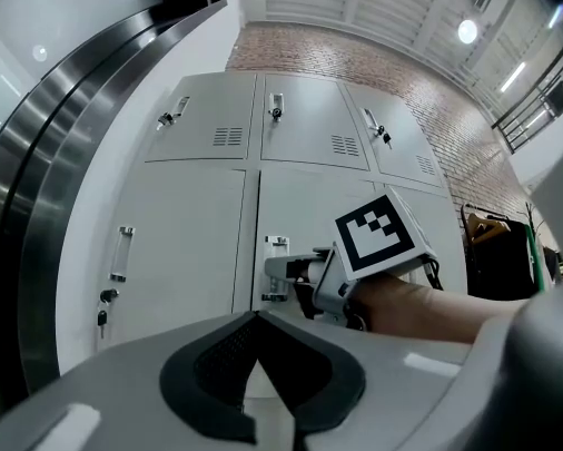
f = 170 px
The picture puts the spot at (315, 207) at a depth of 13.0 in.
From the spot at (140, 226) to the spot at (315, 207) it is 13.9 in.
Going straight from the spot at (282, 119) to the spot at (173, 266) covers 17.0 in.
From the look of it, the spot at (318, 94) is 18.6 in from the camera.
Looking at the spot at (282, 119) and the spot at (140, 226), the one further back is the spot at (282, 119).
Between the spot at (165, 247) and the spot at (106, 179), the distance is 8.6 in.
